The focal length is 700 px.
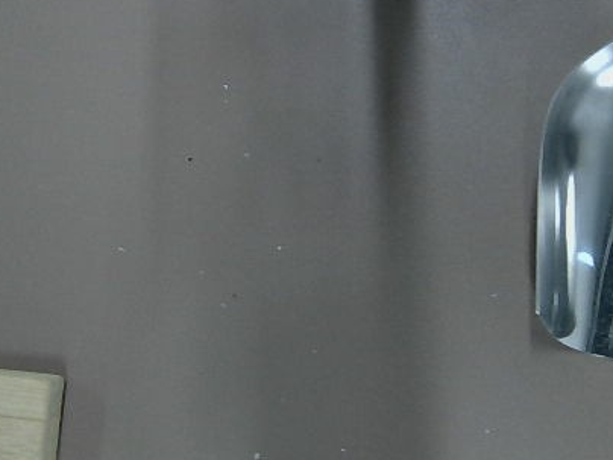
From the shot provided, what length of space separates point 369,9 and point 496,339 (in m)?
0.182

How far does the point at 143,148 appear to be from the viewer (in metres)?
0.383

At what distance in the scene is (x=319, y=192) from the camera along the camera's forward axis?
1.192ft

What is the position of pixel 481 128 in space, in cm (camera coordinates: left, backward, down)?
(-8.9, -35.2, -5.2)

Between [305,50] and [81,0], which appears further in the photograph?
[81,0]

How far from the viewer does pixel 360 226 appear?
1.175ft

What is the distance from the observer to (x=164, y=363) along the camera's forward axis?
370 mm

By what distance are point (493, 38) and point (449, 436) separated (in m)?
0.200

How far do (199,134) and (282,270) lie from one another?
0.087 metres

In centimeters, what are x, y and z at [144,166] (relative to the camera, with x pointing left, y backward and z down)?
(8.8, -38.1, -3.5)

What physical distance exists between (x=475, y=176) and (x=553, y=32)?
0.084 meters

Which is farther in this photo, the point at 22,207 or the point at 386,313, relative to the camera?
the point at 22,207

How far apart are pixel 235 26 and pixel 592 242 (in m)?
0.214

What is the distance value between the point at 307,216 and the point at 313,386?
0.281 feet

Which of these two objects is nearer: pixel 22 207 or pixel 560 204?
pixel 560 204

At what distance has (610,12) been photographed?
0.346 meters

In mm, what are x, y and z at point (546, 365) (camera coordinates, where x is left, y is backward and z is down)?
(-115, -337, 64)

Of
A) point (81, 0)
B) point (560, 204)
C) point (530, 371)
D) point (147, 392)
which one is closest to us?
point (560, 204)

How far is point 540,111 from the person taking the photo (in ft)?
1.140

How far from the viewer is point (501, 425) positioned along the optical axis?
33.9 cm

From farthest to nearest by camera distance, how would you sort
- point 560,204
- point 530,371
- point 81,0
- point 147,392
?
point 81,0, point 147,392, point 530,371, point 560,204

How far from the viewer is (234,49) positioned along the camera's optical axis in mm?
378

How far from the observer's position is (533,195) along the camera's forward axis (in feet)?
1.132
